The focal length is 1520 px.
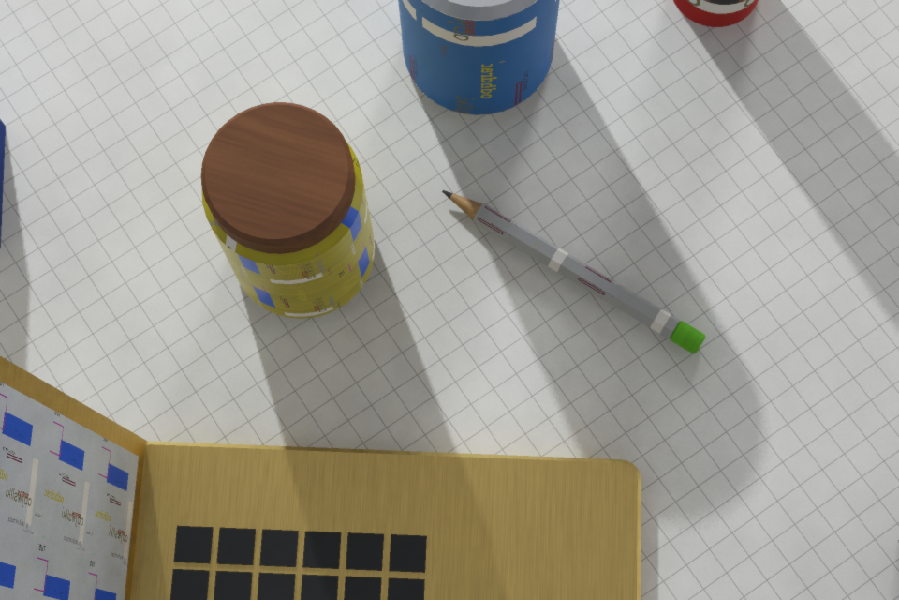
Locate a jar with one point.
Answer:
(288,209)

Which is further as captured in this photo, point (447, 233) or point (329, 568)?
point (447, 233)

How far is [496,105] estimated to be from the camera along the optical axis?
2.384 ft

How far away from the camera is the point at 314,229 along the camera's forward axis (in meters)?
0.610

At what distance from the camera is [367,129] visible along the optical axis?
73.9 cm

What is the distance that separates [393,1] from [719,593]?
12.86 inches

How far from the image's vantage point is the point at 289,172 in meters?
0.617

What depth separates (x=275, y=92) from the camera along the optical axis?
745 mm

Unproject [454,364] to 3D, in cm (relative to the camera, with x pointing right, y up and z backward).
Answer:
(0.2, -3.0, -70.6)

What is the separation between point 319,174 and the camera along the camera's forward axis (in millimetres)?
617

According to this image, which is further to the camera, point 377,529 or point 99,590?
point 377,529

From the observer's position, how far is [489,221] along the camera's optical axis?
2.343 ft

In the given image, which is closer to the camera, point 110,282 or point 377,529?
point 377,529

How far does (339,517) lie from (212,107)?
0.700 feet

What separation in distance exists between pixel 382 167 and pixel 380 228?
0.031 m

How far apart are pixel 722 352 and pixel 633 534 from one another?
98 mm

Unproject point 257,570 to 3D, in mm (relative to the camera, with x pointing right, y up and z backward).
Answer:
(-84, -119, -669)

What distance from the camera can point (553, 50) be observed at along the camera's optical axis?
74.9 cm
